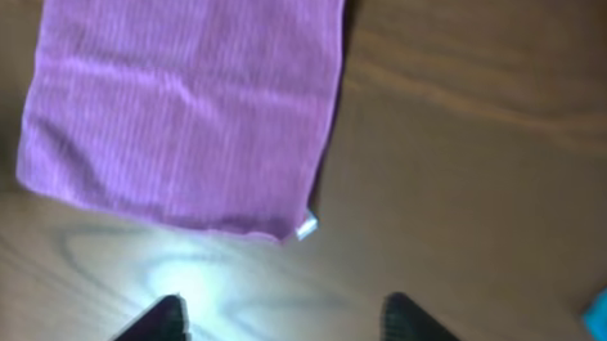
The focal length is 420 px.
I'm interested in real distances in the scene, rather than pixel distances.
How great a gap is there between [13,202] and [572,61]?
21.01 inches

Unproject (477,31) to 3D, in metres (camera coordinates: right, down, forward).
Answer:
(0.143, -0.114, 0.351)

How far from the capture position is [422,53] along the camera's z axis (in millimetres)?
357

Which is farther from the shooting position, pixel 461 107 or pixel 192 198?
pixel 192 198

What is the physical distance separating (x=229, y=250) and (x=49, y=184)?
19.2cm

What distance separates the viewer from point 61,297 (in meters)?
0.406

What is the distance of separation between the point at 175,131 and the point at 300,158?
0.121 metres

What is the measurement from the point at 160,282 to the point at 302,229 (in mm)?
148

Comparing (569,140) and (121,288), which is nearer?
(569,140)

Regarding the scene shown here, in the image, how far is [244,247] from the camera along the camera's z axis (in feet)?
1.243

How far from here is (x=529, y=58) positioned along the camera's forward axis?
346 millimetres

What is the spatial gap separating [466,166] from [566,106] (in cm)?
8.9

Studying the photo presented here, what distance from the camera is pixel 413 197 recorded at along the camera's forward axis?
1.176ft

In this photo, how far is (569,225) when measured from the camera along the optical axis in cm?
34.2

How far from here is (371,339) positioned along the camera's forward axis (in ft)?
1.191

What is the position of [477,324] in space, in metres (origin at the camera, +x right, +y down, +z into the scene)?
(0.144, 0.128, 0.351)

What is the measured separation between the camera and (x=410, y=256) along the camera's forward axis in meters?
0.359

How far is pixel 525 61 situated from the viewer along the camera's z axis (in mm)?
346

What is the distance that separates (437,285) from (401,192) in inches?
3.27

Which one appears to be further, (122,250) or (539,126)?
(122,250)

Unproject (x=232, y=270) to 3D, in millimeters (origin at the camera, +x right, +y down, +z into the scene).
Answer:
(-66, 92, 381)
